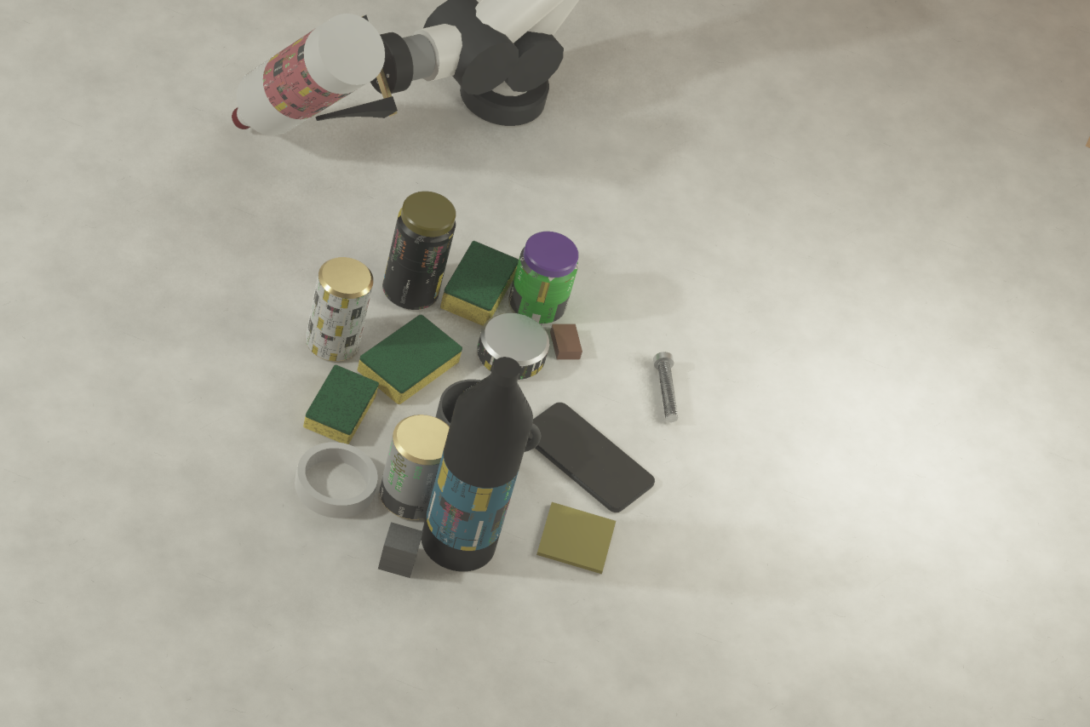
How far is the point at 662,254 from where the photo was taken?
4.051 meters

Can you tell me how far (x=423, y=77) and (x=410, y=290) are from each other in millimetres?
297

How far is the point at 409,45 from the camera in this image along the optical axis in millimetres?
3968

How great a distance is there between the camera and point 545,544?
3.696m

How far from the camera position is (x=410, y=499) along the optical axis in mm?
3657

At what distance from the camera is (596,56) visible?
4.271 meters

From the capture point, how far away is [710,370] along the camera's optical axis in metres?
3.934

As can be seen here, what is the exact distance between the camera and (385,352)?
381.5 cm

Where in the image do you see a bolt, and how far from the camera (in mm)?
[667,384], 3880 mm

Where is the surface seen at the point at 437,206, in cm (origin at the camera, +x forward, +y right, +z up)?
(382.2, -13.0, 18.9)

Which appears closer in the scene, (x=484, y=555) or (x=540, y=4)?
(x=484, y=555)

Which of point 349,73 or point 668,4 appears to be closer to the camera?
point 349,73

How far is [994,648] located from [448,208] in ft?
2.731

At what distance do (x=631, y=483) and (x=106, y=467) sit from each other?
619 millimetres

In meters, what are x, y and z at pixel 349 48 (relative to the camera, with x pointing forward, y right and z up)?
(3.771, -0.232, 0.374)

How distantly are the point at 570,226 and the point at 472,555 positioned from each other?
1.923 feet

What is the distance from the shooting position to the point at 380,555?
3.647 meters

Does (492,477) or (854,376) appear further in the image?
(854,376)

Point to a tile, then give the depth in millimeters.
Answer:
(576, 537), 3712 millimeters
